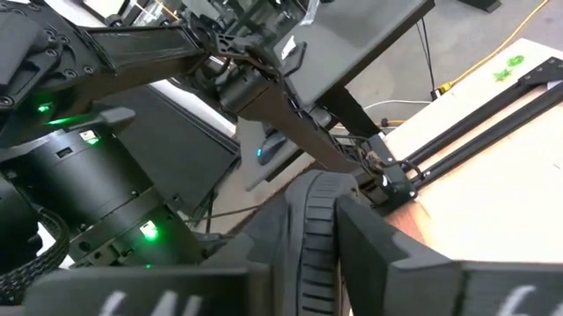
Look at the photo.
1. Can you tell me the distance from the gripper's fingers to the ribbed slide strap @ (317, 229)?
approximately 1.4 centimeters
